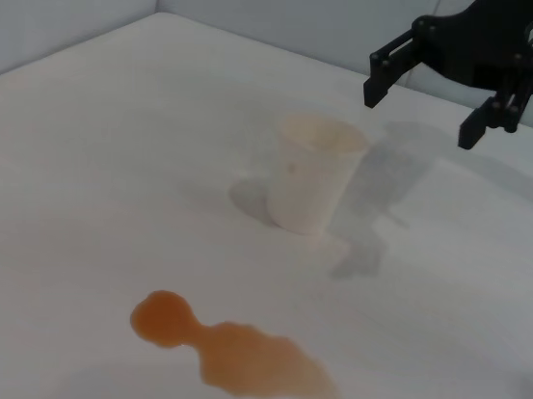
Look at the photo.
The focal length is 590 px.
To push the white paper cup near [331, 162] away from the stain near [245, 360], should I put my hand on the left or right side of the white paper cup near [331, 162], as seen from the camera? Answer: left
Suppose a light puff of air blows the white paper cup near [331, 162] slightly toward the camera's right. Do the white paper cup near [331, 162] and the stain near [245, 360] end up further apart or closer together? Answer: further apart
